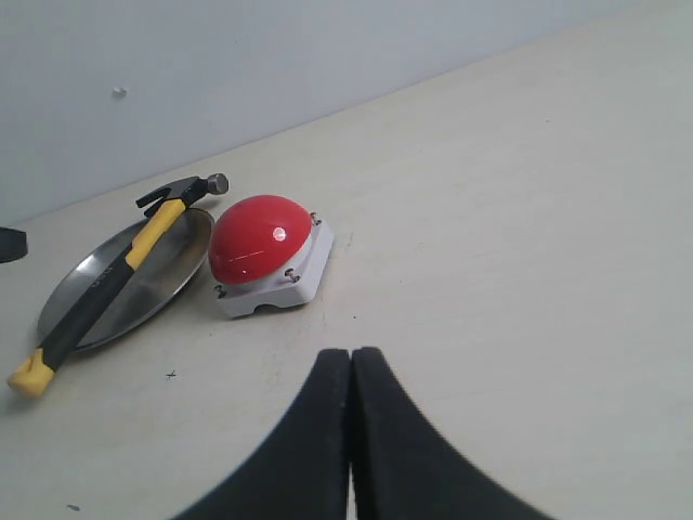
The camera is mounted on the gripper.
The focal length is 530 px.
Input: Based on the photo, is the red button narrow enough to grip with fingers that open to 0.18 m? Write 1 for yes and 0 for no.
Output: 1
Input: From the red button at x=263, y=230 to the hammer at x=174, y=197: what is the 3D move in camera-relative left/right, up/down and forward/back?
Output: left: 0.121 m, up: 0.038 m, forward: 0.167 m
